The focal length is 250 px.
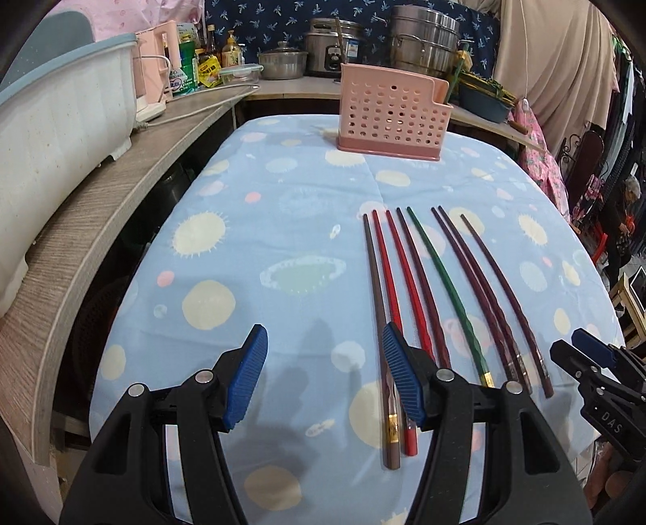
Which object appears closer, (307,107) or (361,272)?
(361,272)

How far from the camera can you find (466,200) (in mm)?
303

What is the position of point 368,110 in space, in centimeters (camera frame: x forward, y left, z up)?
(32.3, -6.7, 23.0)

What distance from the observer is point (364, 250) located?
23.3 cm

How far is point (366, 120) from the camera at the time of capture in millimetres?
335

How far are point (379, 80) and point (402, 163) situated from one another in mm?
137

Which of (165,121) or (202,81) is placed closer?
(165,121)

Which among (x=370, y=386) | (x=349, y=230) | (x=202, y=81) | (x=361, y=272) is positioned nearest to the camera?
(x=370, y=386)

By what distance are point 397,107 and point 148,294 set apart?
15.72 inches

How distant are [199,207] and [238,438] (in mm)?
249

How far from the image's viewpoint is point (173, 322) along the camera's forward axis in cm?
17.4

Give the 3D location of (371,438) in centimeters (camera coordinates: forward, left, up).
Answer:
(12.9, -3.1, -11.5)

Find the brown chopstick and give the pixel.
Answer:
[374, 283]

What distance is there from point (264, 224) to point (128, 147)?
27.9 centimetres

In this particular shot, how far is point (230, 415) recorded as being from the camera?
62 millimetres

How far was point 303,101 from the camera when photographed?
0.576m

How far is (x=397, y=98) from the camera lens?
0.299 metres

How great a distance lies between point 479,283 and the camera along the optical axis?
21.3 cm
